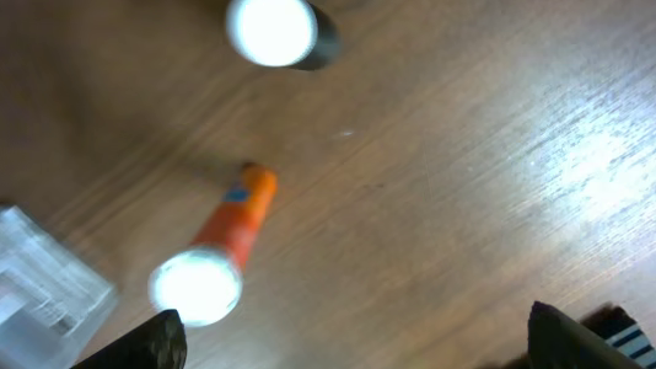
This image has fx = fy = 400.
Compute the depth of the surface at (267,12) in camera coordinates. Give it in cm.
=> about 15.0 centimeters
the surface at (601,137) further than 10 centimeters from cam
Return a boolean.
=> true
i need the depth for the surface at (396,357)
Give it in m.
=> about 0.345 meters
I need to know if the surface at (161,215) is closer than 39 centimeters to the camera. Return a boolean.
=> true
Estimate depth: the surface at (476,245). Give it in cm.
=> about 30.5 centimeters
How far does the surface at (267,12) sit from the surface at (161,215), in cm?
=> about 20.6 centimeters
